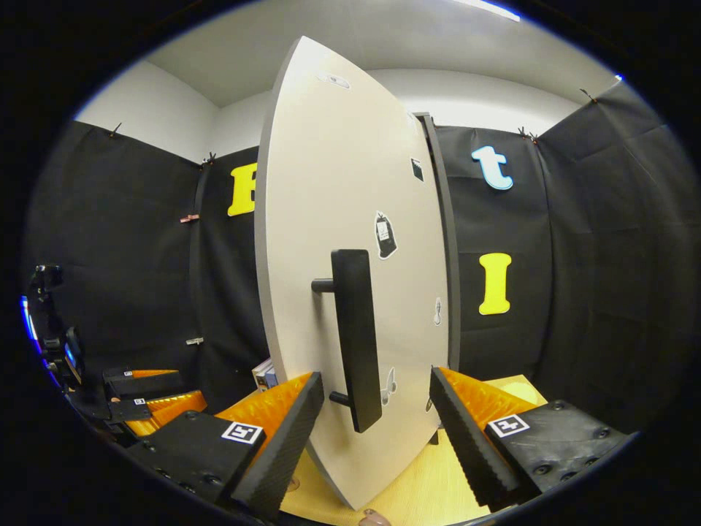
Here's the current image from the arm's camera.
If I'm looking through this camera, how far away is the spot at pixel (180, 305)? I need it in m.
Roughly 0.842 m from the viewpoint.

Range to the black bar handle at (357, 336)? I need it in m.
That's 0.141 m.

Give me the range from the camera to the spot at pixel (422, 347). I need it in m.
About 0.280 m from the camera.

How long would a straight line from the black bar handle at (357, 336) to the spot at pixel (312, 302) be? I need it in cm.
It's about 3.8 cm.

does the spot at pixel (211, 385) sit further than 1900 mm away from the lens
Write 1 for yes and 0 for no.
0

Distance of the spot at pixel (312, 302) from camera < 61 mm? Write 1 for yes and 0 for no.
0

